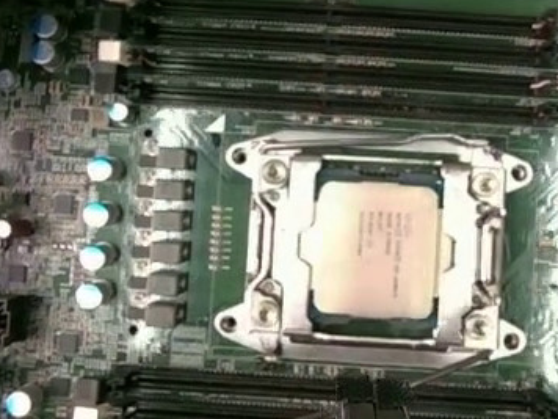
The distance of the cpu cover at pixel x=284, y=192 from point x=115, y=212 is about 5.7 cm.
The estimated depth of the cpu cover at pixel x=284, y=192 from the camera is 20.6 cm.
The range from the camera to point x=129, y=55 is 20.1 cm.
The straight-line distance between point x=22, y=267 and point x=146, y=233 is 4.4 cm.
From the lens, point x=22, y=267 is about 21.8 cm away.
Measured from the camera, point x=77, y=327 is 21.8 cm away.
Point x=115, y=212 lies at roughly 21.3 cm from the camera.
